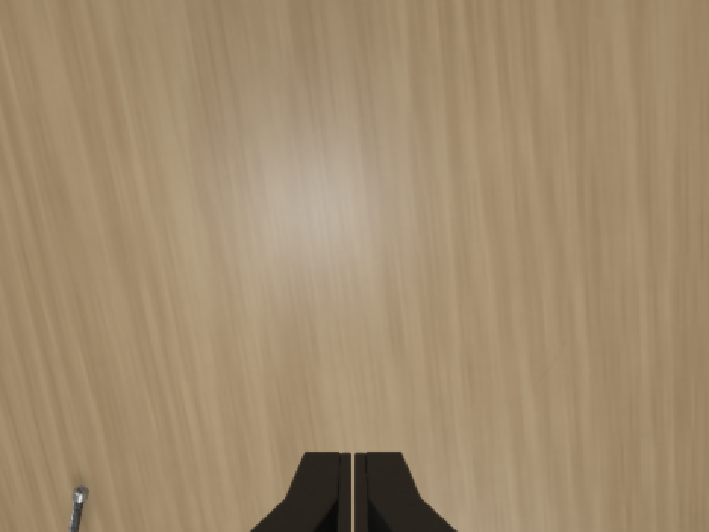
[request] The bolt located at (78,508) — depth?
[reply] 19.0cm
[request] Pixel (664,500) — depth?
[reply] 18.8cm
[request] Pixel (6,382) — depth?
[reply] 18.5cm
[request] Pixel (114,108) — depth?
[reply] 16.8cm
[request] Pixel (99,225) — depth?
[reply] 17.5cm
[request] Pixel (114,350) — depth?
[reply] 18.2cm
